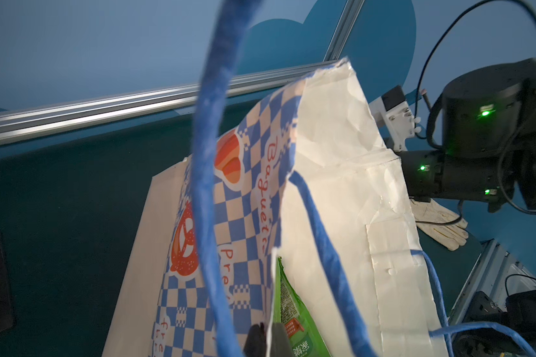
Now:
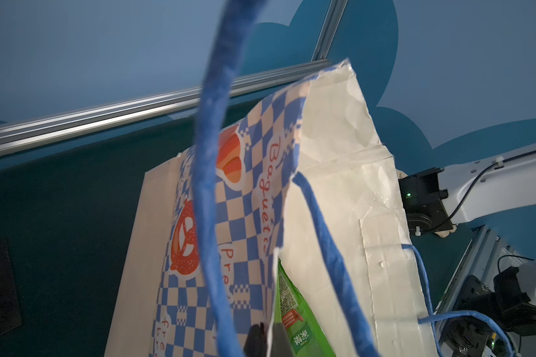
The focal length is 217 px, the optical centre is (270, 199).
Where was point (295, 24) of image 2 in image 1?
[309, 22]
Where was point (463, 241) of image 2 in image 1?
[471, 253]
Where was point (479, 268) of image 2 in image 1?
[487, 284]
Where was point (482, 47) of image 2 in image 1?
[505, 55]
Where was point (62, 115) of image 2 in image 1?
[65, 105]
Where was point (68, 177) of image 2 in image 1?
[69, 170]
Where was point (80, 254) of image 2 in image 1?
[79, 253]
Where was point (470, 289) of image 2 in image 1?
[479, 306]
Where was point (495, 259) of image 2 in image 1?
[504, 275]
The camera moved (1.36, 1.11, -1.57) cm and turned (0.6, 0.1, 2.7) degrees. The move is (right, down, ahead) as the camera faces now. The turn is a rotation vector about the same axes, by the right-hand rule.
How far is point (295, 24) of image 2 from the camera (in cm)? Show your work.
Match in image 1: (309, 22)
Lens distortion: small, but non-square pixels can throw off triangulation
Estimated depth ≈ 58.1 cm
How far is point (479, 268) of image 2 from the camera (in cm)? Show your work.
Match in image 1: (487, 284)
Lens distortion: small, but non-square pixels can throw off triangulation
Estimated depth ≈ 51.5 cm
